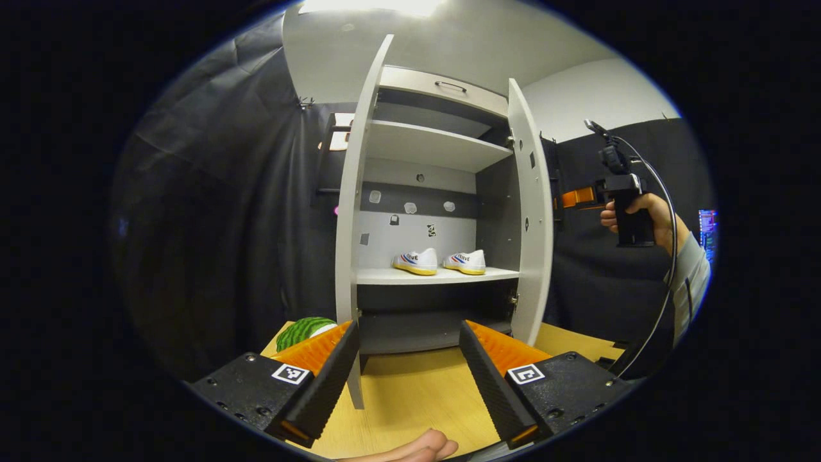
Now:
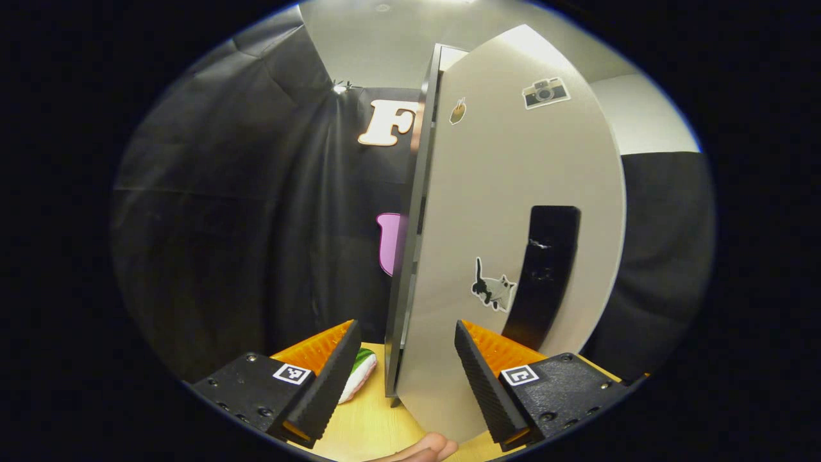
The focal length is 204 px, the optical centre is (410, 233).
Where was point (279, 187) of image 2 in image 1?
[255, 183]
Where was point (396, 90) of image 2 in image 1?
[351, 104]
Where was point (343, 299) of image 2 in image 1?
[308, 291]
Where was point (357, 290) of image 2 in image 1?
[320, 276]
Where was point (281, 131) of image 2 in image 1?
[258, 138]
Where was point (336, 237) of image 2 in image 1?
[300, 229]
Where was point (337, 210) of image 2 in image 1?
[300, 206]
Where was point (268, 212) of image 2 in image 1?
[245, 202]
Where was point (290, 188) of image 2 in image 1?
[263, 185]
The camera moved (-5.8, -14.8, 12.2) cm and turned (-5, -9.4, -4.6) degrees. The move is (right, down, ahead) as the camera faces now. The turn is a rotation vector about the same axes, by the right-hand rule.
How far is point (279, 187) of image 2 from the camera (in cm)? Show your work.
Match in image 1: (255, 183)
Lens distortion: too large to triangulate
Depth ≈ 51.1 cm
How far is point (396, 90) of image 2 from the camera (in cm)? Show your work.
Match in image 1: (351, 104)
Lens distortion: too large to triangulate
Depth ≈ 82.4 cm
